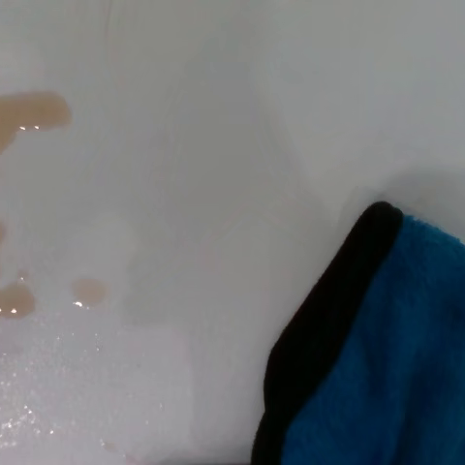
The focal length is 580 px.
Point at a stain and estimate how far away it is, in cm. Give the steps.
Pixel: (89, 291)
Edges: (73, 292), (106, 292)
Size in pixels = 106 - 73 = 33 px
Actual size ~ 1.1 cm
Distance = focal length * actual size / size in pixels = 580 * 1.1 / 33 = 19.3 cm
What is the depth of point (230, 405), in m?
0.205
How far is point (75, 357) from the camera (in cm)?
20.2
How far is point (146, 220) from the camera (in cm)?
20.5
